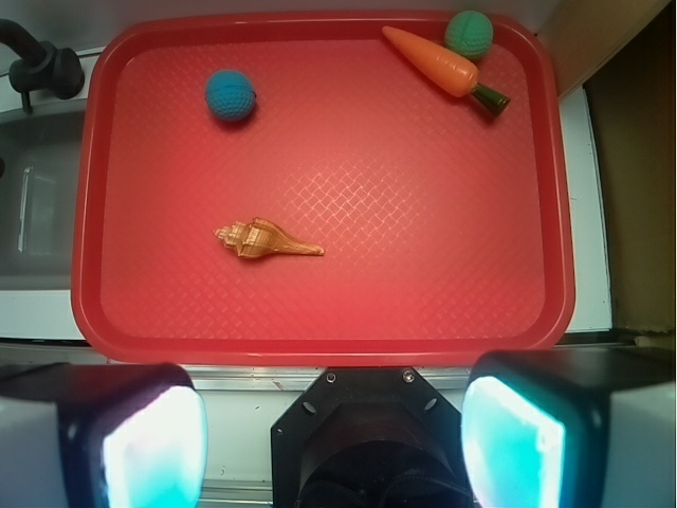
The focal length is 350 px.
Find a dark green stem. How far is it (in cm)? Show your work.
Position in the image: (490, 100)
Endpoints: (476, 85), (504, 108)
Size in pixels = sqrt((504 - 476)^2 + (108 - 85)^2) = 36 px
Real size ≈ 3.0 cm
Depth = focal length * real size / size in pixels = 350 * 3.0 / 36 = 29.2 cm
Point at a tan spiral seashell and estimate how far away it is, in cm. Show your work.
Position in the image: (263, 240)
Endpoints: (268, 222), (270, 254)
Size in pixels = sqrt((270 - 268)^2 + (254 - 222)^2) = 32 px
Real size ≈ 2.6 cm
Depth = focal length * real size / size in pixels = 350 * 2.6 / 32 = 28.4 cm
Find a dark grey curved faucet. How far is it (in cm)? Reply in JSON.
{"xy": [38, 67], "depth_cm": 27.0}
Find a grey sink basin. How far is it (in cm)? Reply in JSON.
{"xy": [32, 200], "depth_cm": 30.9}
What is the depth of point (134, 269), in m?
0.29
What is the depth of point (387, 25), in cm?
30.0
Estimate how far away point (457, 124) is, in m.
0.30
